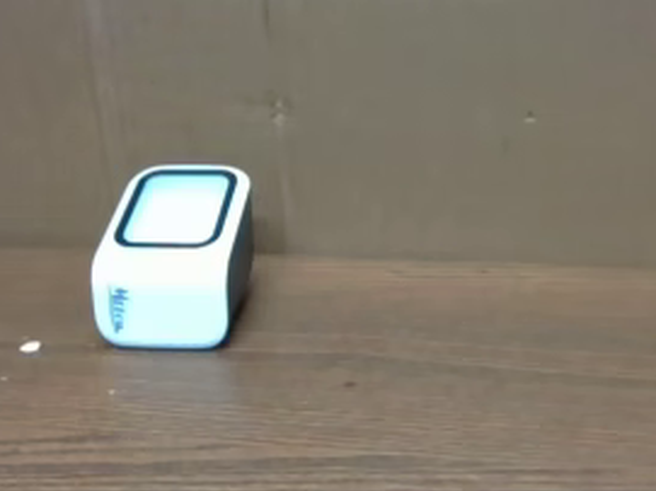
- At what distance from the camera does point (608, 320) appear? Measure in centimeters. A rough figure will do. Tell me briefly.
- Looks like 53 cm.
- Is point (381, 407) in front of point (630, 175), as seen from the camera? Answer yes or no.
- yes
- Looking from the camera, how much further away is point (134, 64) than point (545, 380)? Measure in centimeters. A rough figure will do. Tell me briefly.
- By about 17 cm.
